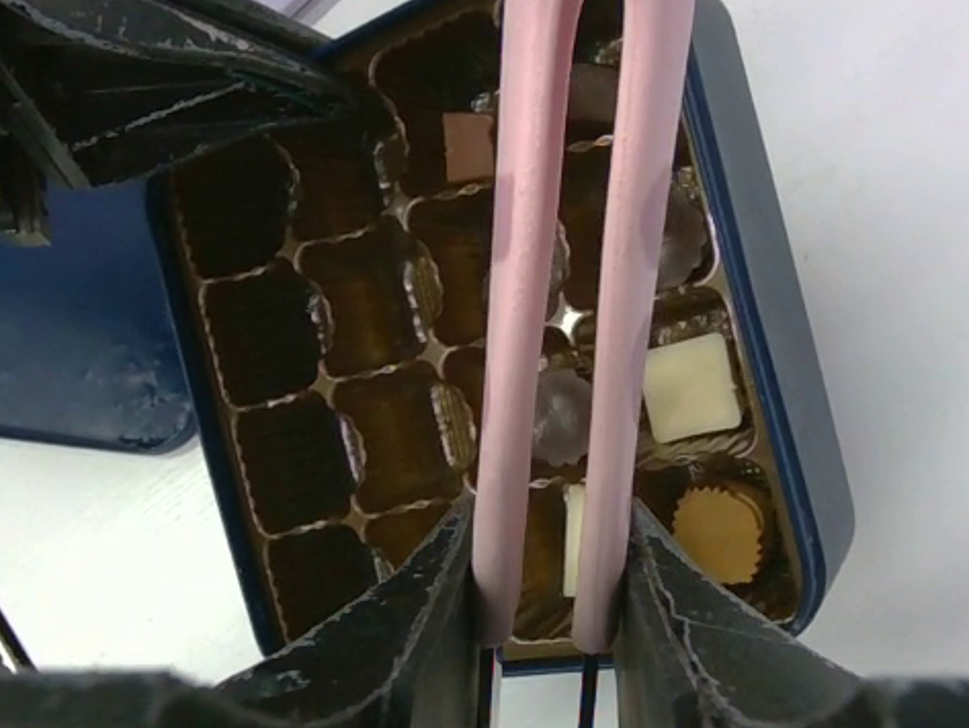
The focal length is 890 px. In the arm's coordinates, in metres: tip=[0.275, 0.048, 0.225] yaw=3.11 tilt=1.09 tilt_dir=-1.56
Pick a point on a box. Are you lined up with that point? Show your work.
Box: pixel (328, 216)
Going straight down, the gripper lands at: (547, 515)
Error right in the picture ~ -0.075 m
Error up in the picture ~ 0.100 m
Picture right, in the arm's axes = (cos(yaw), sin(yaw)) = (cos(3.11), sin(3.11)) = (-1.000, 0.032)
Picture up, in the arm's axes = (-sin(yaw), cos(yaw)) = (-0.032, -1.000)
Move = error right * picture right + error up * picture up = -0.075 * (-1.000, 0.032) + 0.100 * (-0.032, -1.000) = (0.072, -0.102) m
Target = tip + move = (0.275, 0.048) + (0.072, -0.102) = (0.347, -0.054) m
Length of the move = sqrt(0.072**2 + (-0.102)**2) = 0.125 m
Lined up (within 0.02 m)? 0.125 >= 0.02, so no
